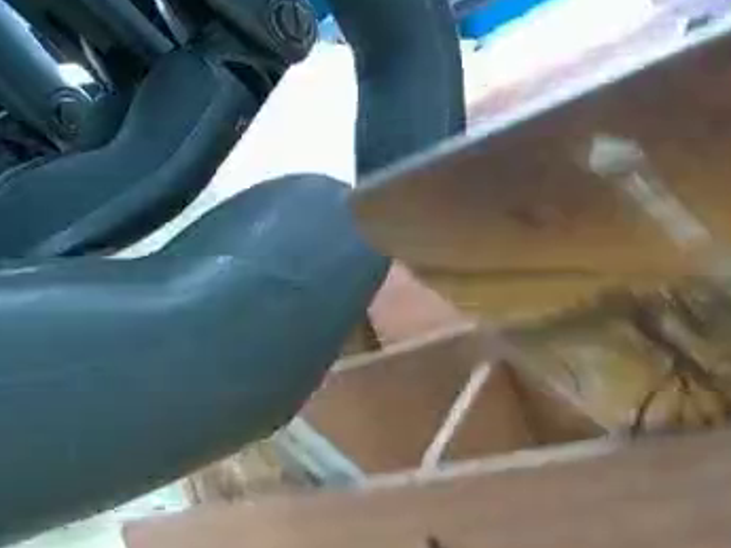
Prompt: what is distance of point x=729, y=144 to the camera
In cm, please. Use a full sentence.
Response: From the viewpoint of this photo, point x=729, y=144 is 6.5 centimetres away.

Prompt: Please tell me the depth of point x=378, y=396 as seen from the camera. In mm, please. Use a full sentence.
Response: The distance between the lens and point x=378, y=396 is 168 millimetres.

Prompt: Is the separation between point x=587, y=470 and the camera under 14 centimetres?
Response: Yes.

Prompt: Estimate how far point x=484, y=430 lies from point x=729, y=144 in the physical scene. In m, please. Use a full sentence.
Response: distance from point x=729, y=144 to point x=484, y=430 is roughly 0.082 metres

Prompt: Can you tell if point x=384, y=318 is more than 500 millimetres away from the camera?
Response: No.

